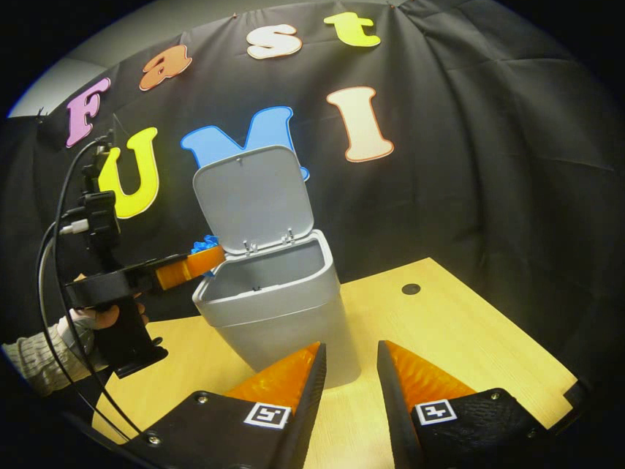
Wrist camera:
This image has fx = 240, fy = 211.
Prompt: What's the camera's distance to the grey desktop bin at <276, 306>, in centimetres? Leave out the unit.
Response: 28.9

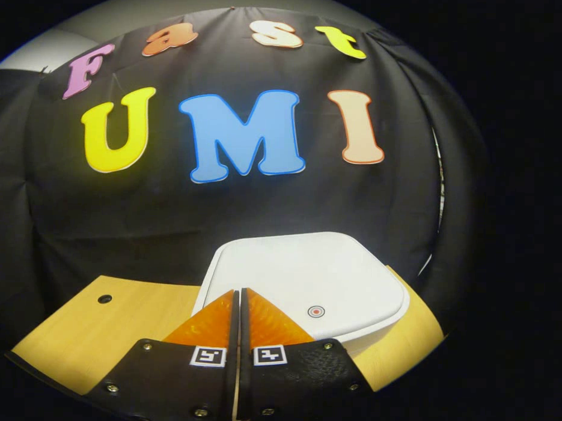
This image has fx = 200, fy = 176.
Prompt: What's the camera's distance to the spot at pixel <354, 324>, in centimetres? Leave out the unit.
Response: 13.6

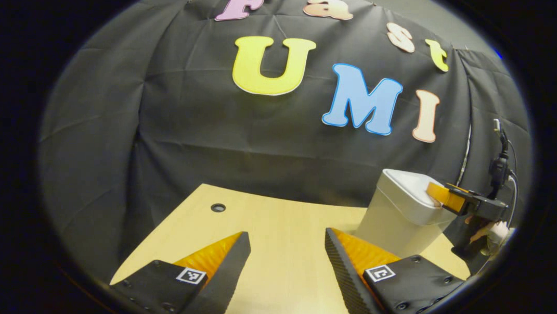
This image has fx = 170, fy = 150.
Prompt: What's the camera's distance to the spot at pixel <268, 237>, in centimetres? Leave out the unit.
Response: 46.7

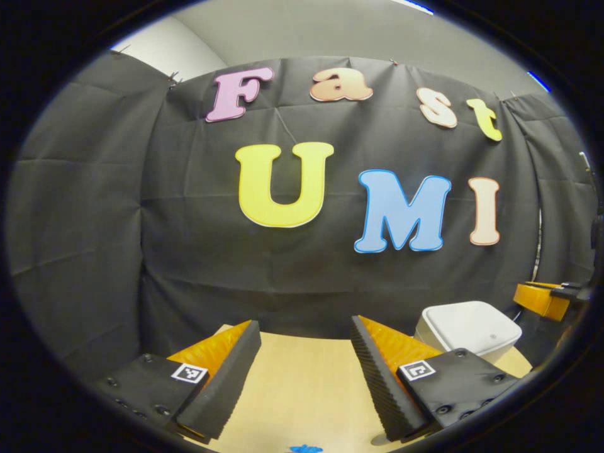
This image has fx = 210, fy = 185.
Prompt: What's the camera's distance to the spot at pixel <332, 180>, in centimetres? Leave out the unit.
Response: 72.2

